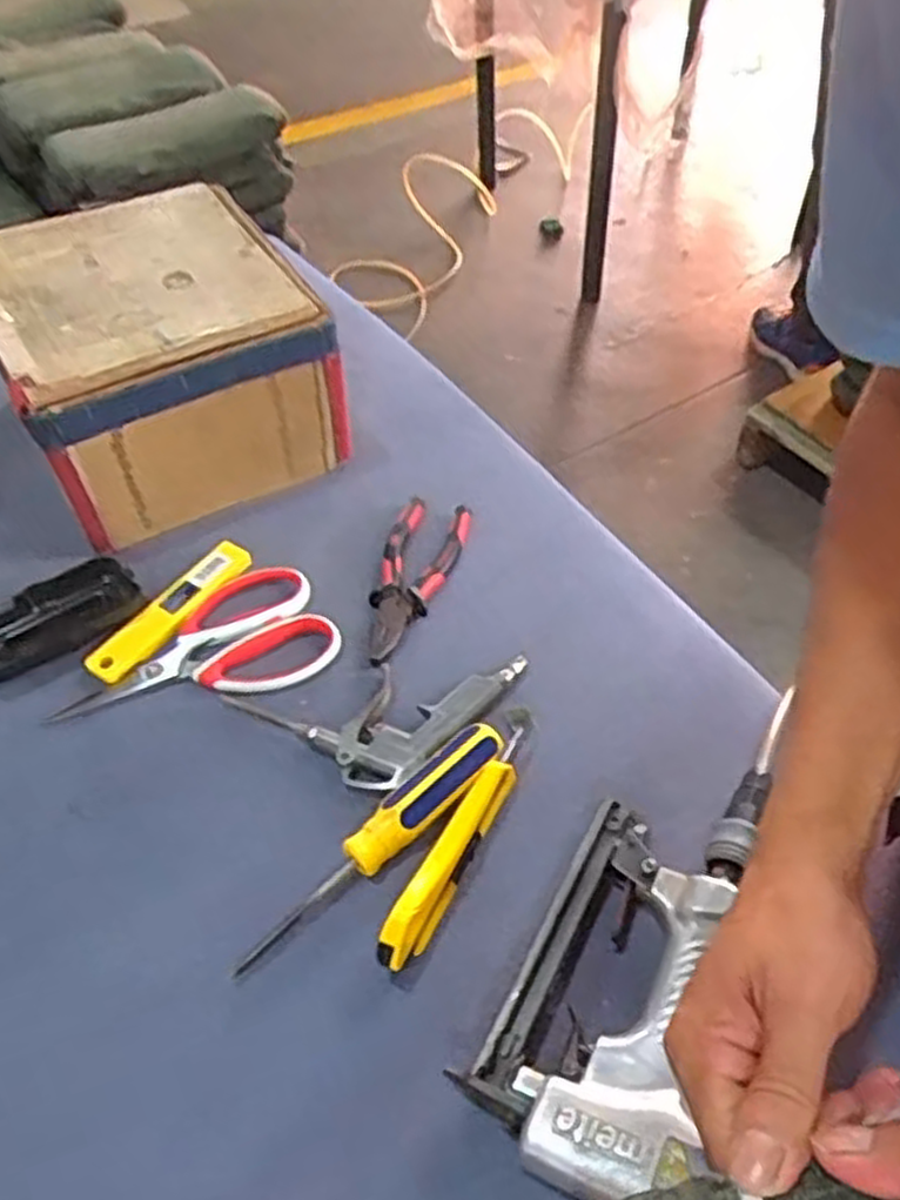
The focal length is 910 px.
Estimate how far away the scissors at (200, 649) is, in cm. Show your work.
Edge pixels: (49, 723), (307, 577)
True size parallel to the image plane ~ 19.6 cm
Size in pixels = sqrt((307 - 49)**2 + (723 - 577)**2) = 296 px
Depth = focal length * true size / size in pixels = 910 * 19.6 / 296 = 60.3 cm
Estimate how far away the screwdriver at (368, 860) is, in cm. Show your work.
Edge pixels: (233, 973), (497, 730)
True size parallel to the image plane ~ 20.3 cm
Size in pixels = sqrt((497 - 233)**2 + (973 - 730)**2) = 359 px
Depth = focal length * true size / size in pixels = 910 * 20.3 / 359 = 51.5 cm
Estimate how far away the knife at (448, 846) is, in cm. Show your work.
Edge pixels: (524, 717), (385, 969)
True size parallel to the image plane ~ 16.1 cm
Size in pixels = sqrt((524 - 385)**2 + (969 - 717)**2) = 288 px
Depth = focal length * true size / size in pixels = 910 * 16.1 / 288 = 50.9 cm
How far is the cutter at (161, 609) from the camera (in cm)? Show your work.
Edge pixels: (94, 678), (244, 549)
True size parallel to the image plane ~ 13.5 cm
Size in pixels = sqrt((244 - 94)**2 + (678 - 549)**2) = 198 px
Depth = focal length * true size / size in pixels = 910 * 13.5 / 198 = 62.0 cm
